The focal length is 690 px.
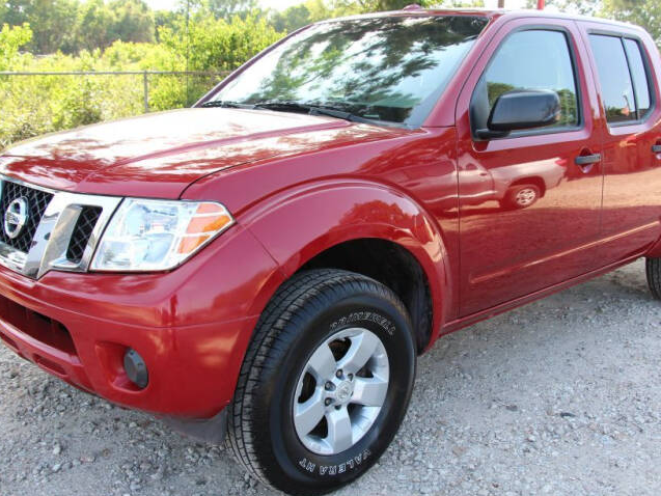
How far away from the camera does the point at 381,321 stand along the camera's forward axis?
8.43ft

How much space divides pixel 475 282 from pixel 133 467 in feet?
5.35

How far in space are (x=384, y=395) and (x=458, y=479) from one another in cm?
45

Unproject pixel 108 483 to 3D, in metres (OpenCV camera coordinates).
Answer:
(-0.84, 0.89, 2.65)

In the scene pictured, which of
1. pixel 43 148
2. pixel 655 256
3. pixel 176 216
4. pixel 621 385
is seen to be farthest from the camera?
pixel 655 256

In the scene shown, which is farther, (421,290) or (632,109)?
(632,109)

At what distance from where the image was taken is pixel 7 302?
264cm

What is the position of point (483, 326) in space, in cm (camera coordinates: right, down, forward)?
(97, 50, 433)

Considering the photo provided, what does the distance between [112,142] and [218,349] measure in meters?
1.04

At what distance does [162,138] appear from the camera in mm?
2720

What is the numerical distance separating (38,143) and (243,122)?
839 mm

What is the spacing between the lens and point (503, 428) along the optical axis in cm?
308

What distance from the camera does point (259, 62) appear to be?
12.8ft

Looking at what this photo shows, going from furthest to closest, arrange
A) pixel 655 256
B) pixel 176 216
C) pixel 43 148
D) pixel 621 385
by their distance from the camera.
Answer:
pixel 655 256, pixel 621 385, pixel 43 148, pixel 176 216

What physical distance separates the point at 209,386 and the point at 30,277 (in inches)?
28.6

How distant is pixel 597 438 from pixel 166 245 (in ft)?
6.81

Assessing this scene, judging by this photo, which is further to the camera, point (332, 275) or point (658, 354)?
point (658, 354)

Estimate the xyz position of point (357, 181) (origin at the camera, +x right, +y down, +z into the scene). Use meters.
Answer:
(0.10, -0.25, 2.54)

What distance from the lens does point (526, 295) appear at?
11.2 ft

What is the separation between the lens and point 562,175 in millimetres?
3317

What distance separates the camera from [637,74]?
401cm

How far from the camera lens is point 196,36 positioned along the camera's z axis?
12317mm

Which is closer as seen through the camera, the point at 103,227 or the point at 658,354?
the point at 103,227
